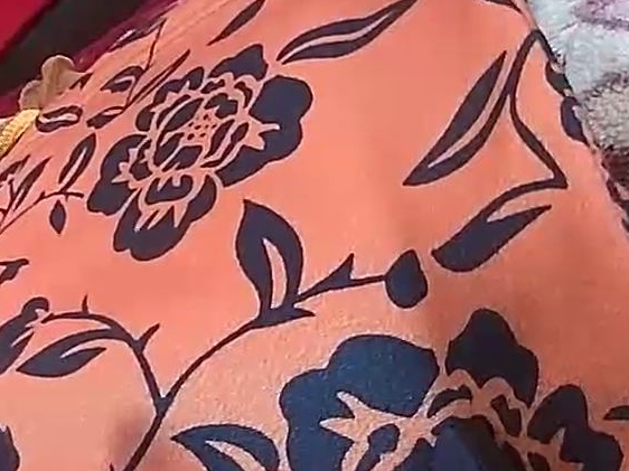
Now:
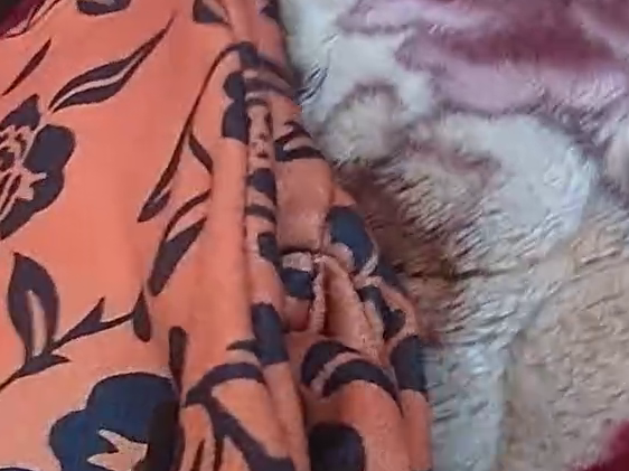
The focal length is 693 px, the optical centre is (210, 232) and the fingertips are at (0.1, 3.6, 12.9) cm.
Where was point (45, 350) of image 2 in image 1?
[285, 303]
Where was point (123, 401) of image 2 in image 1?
[367, 363]
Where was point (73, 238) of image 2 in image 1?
[316, 191]
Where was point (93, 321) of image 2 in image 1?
[341, 278]
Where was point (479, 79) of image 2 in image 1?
out of view
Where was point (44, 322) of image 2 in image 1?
[284, 274]
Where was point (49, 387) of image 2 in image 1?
[287, 342]
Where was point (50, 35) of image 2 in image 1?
out of view
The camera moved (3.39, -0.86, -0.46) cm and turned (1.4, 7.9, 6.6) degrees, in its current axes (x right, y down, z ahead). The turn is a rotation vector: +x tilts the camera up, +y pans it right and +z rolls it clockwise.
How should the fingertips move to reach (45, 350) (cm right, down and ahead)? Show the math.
Same point in image 1: (285, 303)
Lens distortion: small
With the camera's turn undone = (285, 303) rotated by (-1.4, -7.9, -6.6) degrees = (198, 316)
Parallax in x = 198 - 45 = 153 px
Pixels from centre = 198 - 210 = -12 px
Depth = (focal length * move right - pixels from centre * move ahead) / parallax = (693 * 3.39 - (-12) * (-0.46)) / 153 = (2349.27 - 5.52) / 153 = 2343.75 / 153 = 15.3 cm
Right of the camera ~ -3.8 cm
Down from the camera ~ 2.7 cm
From the fingertips = (right, down, depth) - fingertips = (-3.8, 2.7, 15.3) - (0.1, 3.6, 12.9) = (-3.9, -0.9, 2.4) cm
Would closing now pinch that exact spot? no
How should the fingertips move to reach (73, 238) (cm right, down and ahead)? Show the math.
Same point in image 1: (316, 191)
Lens distortion: small
With the camera's turn undone = (316, 191) rotated by (-1.4, -7.9, -6.6) degrees = (215, 202)
Parallax in x = 215 - 73 = 142 px
Pixels from centre = 215 - 210 = 5 px
Depth = (focal length * move right - pixels from centre * move ahead) / parallax = (693 * 3.39 - 5 * (-0.46)) / 142 = (2349.27 - (-2.3)) / 142 = 2351.57 / 142 = 16.6 cm
Right of the camera = (x - centre x) * depth / focal length = (73 - 210) * 16.6 / 693 = -3.3 cm
Down from the camera = (y - centre y) * depth / focal length = (238 - 232) * 16.6 / 693 = 0.1 cm
From the fingertips = (right, down, depth) - fingertips = (-3.3, 0.1, 16.6) - (0.1, 3.6, 12.9) = (-3.4, -3.5, 3.7) cm
Would closing now pinch that exact spot? no
